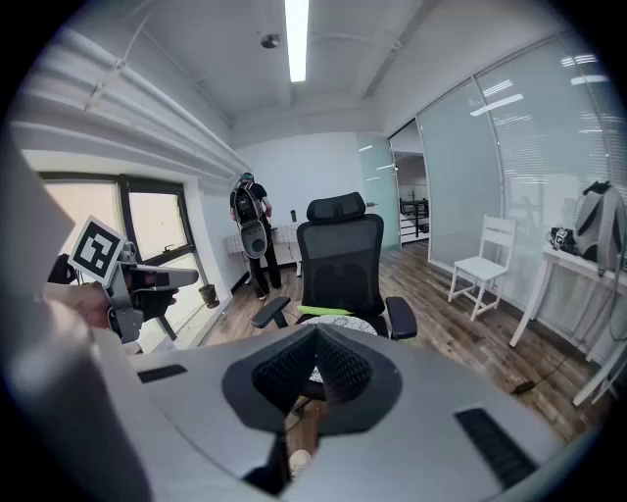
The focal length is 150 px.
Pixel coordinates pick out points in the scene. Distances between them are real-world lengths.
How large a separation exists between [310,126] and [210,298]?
325.2 centimetres

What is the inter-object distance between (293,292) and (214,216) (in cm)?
162.9

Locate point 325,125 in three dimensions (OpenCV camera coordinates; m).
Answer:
(0.190, -2.380, 2.279)

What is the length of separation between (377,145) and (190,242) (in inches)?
141.03

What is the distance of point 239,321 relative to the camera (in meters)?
1.510

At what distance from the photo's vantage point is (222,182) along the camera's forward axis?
2.211m

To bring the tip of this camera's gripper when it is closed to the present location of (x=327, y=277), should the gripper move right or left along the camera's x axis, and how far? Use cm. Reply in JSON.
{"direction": "right", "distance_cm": 7.6}

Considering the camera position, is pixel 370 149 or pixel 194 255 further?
pixel 370 149

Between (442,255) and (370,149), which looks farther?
(370,149)

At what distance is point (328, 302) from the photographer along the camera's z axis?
0.843 meters

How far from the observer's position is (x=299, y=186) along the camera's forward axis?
8.234 ft

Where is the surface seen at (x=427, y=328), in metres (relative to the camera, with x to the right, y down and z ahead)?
(0.930, 0.642, 0.975)

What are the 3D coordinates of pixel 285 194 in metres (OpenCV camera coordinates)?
(-0.539, -1.026, 2.531)

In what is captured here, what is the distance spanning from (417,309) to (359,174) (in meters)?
2.388

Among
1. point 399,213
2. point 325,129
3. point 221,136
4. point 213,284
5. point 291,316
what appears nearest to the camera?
point 291,316

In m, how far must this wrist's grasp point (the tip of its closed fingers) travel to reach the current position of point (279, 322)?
0.659

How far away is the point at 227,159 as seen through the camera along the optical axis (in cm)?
171.4

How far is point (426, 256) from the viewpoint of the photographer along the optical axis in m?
2.286

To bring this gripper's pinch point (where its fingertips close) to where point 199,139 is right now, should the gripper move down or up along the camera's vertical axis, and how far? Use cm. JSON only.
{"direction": "up", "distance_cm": 123.9}

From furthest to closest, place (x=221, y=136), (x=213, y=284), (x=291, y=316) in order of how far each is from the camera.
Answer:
(x=221, y=136)
(x=213, y=284)
(x=291, y=316)

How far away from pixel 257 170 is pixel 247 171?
0.182 meters

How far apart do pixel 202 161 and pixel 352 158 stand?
2.411 meters

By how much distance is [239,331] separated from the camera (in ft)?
4.372

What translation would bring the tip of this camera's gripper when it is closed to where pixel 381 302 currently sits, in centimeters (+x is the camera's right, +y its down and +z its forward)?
(36.5, 22.2, 63.5)

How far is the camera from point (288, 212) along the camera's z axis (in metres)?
2.610

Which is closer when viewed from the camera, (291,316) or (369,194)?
(291,316)

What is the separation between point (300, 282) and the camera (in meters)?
2.257
